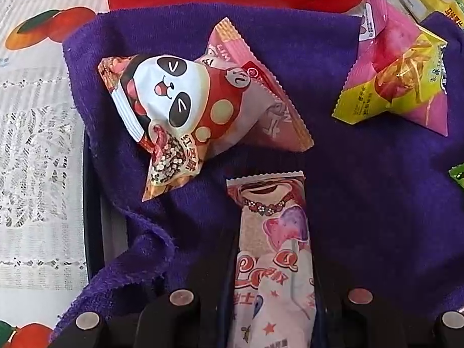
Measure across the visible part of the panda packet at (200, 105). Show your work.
Real size ≈ 7.5 cm
Endpoints: (127, 130), (277, 80)
Apparent size = √((277 - 127)² + (130 - 80)²) = 158 px
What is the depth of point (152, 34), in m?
0.171
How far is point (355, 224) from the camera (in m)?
0.175
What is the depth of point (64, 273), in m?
0.122
